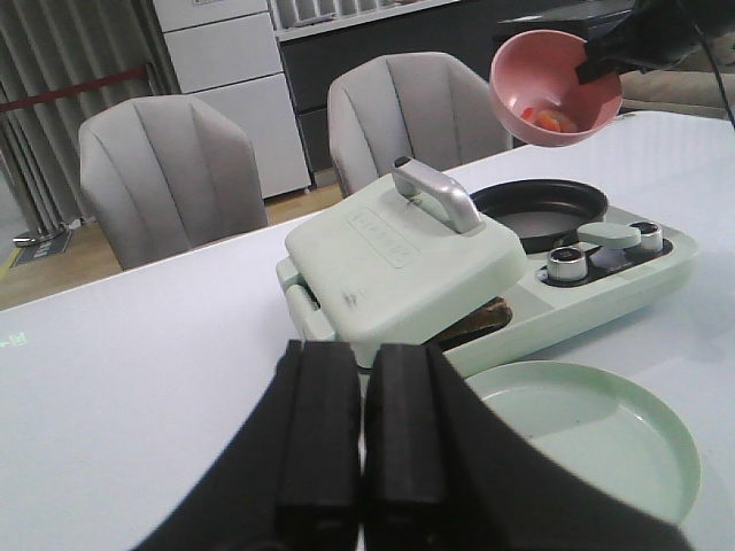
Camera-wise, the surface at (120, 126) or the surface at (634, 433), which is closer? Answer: the surface at (634, 433)
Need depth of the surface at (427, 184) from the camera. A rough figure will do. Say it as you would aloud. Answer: four hundred ninety-eight millimetres
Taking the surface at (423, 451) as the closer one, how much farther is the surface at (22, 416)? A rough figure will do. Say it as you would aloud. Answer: five hundred millimetres
